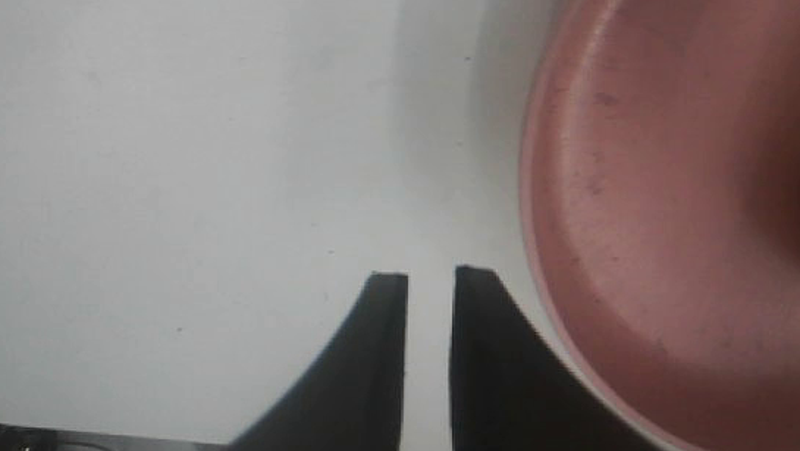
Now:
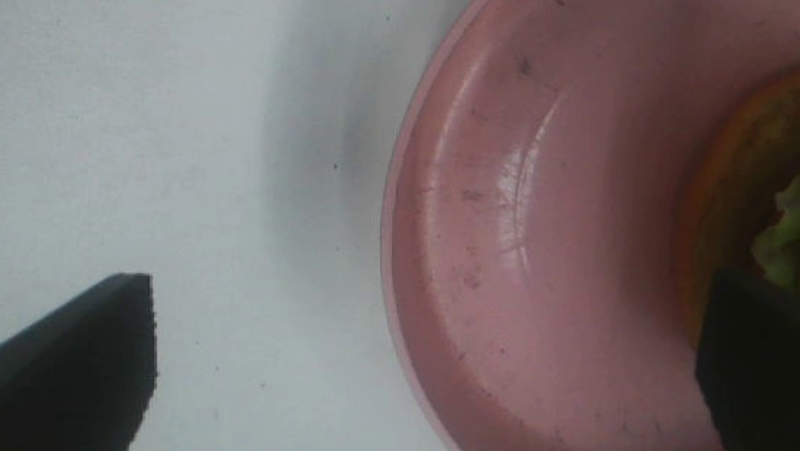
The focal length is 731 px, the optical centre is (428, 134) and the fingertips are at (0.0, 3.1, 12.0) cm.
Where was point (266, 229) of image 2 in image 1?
[392, 118]
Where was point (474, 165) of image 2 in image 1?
[614, 68]
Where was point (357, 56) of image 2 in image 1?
out of view
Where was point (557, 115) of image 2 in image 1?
[709, 21]
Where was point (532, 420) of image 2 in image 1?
[637, 327]
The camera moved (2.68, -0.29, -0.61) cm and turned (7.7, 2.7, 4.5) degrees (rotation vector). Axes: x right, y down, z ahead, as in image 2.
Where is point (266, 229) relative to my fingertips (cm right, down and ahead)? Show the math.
Match in image 1: (392, 118)
Lens distortion: small
With the camera's turn undone = (392, 118) rotated by (-7.7, -2.7, -4.5) degrees = (360, 221)
Shift in x = 360 - 266 = 94 px
Pixels from centre = 360 - 428 = -68 px
Depth = (focal length * move right - pixels from centre * move ahead) / shift = (731 * 2.68 - (-68) * (-0.61)) / 94 = (1959.08 - 41.48) / 94 = 1917.6 / 94 = 20.4 cm
Right of the camera = (x - centre x) * depth / focal length = (266 - 428) * 20.4 / 731 = -4.5 cm
Down from the camera = (y - centre y) * depth / focal length = (229 - 134) * 20.4 / 731 = 2.7 cm
Offset = (right, down, depth) - fingertips = (-4.5, 2.7, 20.4) - (0.0, 3.1, 12.0) = (-4.5, -0.4, 8.4) cm
If I closed now, would that point be between the fingertips? no
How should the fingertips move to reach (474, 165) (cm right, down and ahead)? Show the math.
Match in image 1: (614, 68)
Lens distortion: small
With the camera's turn undone = (614, 68) rotated by (-7.7, -2.7, -4.5) degrees = (575, 154)
Shift in x = 575 - 474 = 101 px
Pixels from centre = 575 - 428 = 147 px
Depth = (focal length * move right - pixels from centre * move ahead) / shift = (731 * 2.68 - 147 * (-0.61)) / 101 = (1959.08 - (-89.67)) / 101 = 2048.75 / 101 = 20.3 cm
Right of the camera = (x - centre x) * depth / focal length = (474 - 428) * 20.3 / 731 = 1.3 cm
Down from the camera = (y - centre y) * depth / focal length = (165 - 134) * 20.3 / 731 = 0.9 cm
Offset = (right, down, depth) - fingertips = (1.3, 0.9, 20.3) - (0.0, 3.1, 12.0) = (1.3, -2.2, 8.3) cm
If I closed now, would that point be between the fingertips? no
